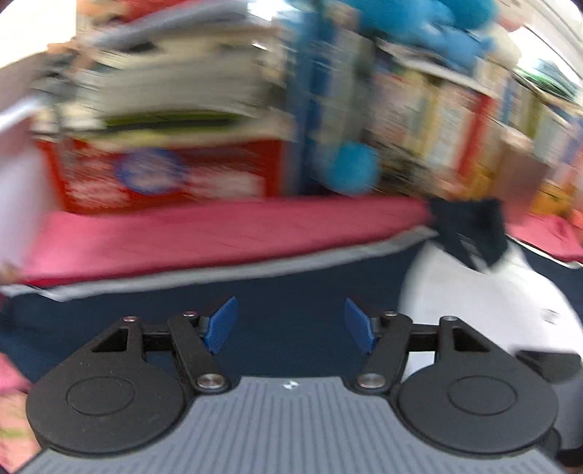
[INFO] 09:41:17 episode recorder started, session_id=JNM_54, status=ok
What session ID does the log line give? JNM_54
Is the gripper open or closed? It is open.
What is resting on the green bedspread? The bedspread is pink, not green, and a dark and white jacket is lying on it.
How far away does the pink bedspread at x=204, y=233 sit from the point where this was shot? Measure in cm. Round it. 31
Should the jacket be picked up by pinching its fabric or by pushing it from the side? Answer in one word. Pinching
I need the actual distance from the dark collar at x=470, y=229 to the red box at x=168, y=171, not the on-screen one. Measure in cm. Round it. 45
